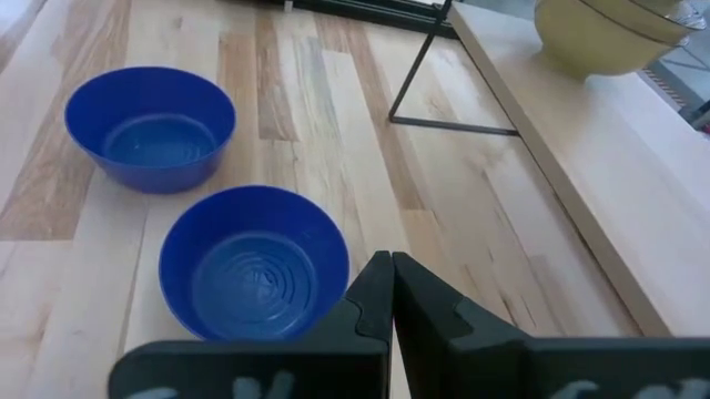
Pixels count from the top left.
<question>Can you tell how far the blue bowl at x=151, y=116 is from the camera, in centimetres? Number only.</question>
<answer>32.8</answer>
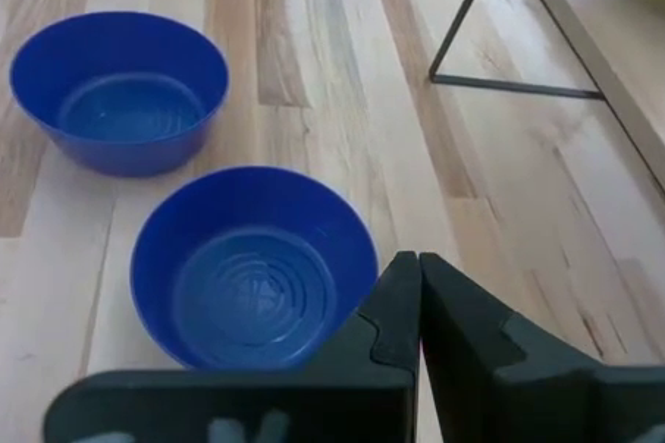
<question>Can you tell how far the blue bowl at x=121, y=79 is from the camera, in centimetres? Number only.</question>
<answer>33.5</answer>
